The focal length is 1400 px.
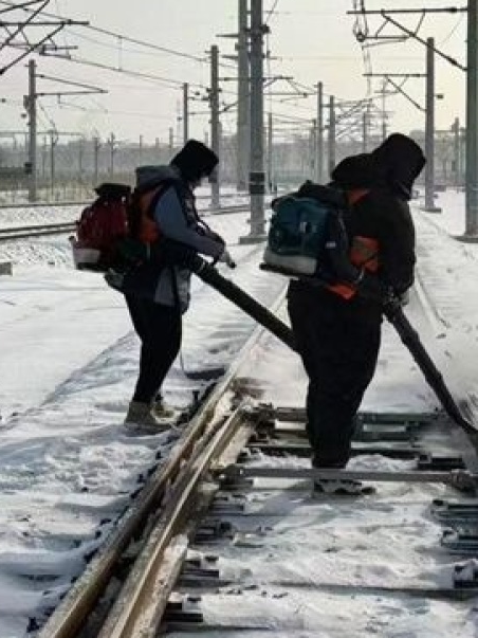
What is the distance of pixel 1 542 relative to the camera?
21.6 feet

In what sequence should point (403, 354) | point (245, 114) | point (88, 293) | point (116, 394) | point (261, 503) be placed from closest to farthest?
point (261, 503)
point (116, 394)
point (403, 354)
point (88, 293)
point (245, 114)

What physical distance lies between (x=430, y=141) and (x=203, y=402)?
1596 inches

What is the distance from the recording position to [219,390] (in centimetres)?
1048

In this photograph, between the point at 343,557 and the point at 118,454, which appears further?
the point at 118,454

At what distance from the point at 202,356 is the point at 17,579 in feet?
27.0

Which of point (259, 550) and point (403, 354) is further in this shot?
point (403, 354)

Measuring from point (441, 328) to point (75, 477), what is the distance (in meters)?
8.68

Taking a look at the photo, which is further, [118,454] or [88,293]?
[88,293]

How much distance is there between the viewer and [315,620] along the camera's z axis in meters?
5.36

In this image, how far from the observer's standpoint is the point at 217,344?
15221 millimetres

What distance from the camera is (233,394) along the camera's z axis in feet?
35.7

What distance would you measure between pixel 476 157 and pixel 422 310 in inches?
706

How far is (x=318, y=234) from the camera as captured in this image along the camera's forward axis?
7.40 meters

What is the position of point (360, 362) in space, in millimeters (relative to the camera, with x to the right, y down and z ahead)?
(664, 235, 7776)

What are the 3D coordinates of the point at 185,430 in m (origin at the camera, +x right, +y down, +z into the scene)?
(-0.34, 0.70, 8.90)

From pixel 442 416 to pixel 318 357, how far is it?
2.62m

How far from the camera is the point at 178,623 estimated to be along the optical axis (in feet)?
17.3

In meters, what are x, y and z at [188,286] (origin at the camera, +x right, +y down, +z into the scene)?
(-0.33, -0.22, 9.26)

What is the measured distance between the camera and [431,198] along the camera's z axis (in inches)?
2293

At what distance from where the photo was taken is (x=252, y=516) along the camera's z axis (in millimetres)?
7020

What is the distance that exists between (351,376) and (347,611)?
2.44 meters

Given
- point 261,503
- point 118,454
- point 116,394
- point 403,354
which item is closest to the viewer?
point 261,503
